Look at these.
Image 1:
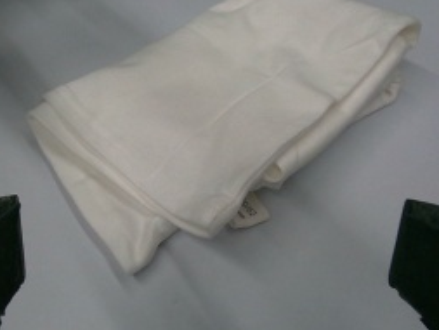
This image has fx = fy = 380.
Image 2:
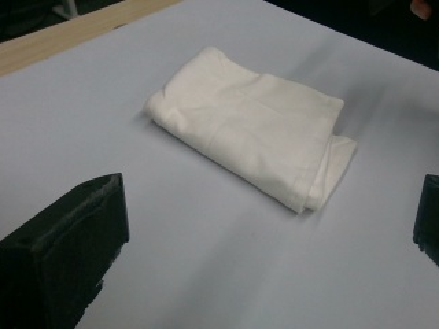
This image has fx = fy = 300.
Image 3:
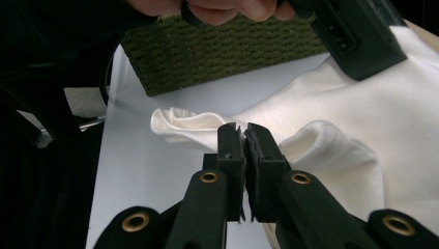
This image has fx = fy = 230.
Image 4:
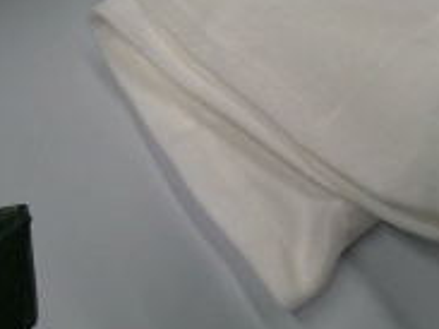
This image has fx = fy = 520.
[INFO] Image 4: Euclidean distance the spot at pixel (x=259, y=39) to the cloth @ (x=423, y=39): 5 centimetres
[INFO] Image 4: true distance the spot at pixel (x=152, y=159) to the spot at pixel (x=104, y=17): 5 centimetres
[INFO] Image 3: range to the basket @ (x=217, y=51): 34 centimetres
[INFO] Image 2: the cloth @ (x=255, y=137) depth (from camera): 30 centimetres
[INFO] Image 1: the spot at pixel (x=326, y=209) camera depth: 21 centimetres
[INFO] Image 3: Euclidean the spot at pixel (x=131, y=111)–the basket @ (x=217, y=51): 17 centimetres
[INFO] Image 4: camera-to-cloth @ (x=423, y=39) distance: 14 centimetres
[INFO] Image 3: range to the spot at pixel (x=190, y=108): 35 centimetres
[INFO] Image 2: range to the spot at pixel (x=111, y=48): 42 centimetres
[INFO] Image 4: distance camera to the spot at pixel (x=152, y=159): 17 centimetres
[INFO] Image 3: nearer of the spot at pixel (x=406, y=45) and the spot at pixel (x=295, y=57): The spot at pixel (x=406, y=45)
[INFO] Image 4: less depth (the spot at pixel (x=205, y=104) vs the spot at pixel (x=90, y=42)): The spot at pixel (x=205, y=104)
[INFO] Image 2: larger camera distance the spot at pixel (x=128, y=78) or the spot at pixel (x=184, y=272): The spot at pixel (x=128, y=78)
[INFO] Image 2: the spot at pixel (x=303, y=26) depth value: 53 centimetres
